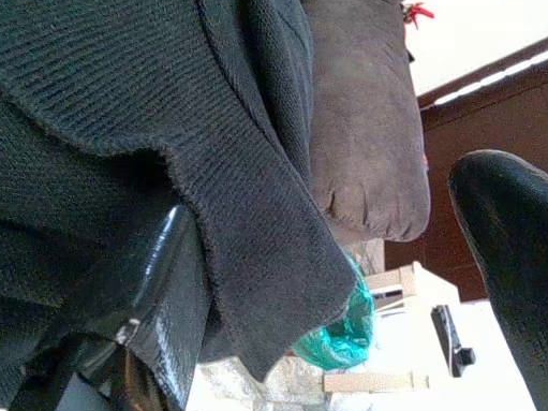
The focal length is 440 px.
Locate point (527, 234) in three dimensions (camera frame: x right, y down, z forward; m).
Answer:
(0.043, 0.005, 0.073)

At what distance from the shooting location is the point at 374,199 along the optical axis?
70.1 centimetres

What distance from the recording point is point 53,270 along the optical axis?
0.09m

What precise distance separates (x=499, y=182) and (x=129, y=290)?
0.07 m

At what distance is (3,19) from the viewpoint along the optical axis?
0.07 m

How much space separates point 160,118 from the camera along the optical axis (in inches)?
3.45

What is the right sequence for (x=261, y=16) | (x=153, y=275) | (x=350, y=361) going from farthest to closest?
1. (x=350, y=361)
2. (x=261, y=16)
3. (x=153, y=275)

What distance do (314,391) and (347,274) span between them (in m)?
1.19

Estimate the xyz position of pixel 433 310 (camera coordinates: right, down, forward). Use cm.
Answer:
(44.0, 28.8, 118.6)

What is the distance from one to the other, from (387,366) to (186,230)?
121.1 centimetres

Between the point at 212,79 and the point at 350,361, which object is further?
the point at 350,361

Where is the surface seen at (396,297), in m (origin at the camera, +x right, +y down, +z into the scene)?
(0.334, 0.251, 1.180)

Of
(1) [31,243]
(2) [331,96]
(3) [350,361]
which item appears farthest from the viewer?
(3) [350,361]

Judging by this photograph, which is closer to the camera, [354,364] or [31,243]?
[31,243]

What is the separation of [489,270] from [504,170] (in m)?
0.02

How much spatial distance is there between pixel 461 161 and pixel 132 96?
74 mm

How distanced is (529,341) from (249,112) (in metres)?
0.08

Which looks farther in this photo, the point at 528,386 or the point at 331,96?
the point at 331,96

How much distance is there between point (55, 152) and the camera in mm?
79

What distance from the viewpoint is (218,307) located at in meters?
0.10

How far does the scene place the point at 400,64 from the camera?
872 millimetres

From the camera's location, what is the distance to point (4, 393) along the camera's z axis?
0.09m

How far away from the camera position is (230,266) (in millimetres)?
95
